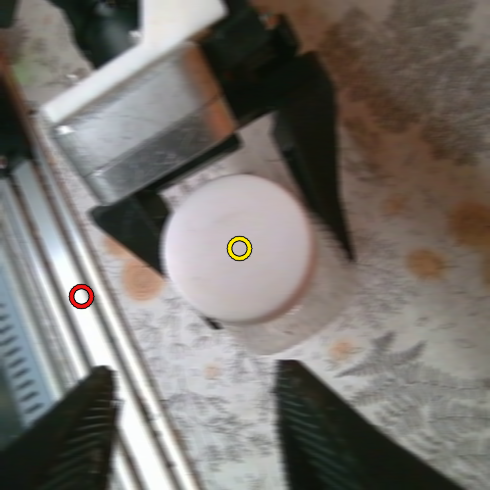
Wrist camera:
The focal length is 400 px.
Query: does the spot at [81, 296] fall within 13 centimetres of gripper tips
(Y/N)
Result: N
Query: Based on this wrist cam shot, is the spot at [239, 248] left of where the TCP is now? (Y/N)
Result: N
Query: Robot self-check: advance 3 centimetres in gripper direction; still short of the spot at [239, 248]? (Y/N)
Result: N
